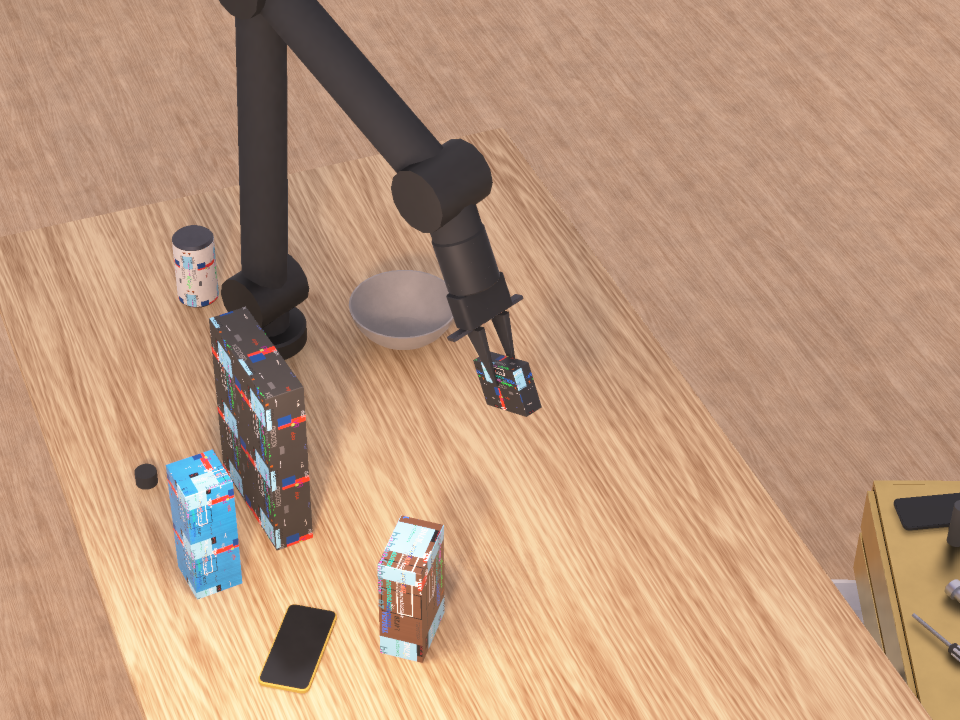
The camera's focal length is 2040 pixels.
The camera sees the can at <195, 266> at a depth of 3.2m.
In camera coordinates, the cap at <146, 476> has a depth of 3.0m.
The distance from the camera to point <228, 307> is 3.2m.
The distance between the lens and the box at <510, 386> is 2.8m.
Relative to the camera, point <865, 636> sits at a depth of 2.8m.
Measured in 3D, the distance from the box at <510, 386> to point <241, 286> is 0.5m.
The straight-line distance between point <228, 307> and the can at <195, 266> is 0.1m.
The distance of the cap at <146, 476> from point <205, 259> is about 0.4m.
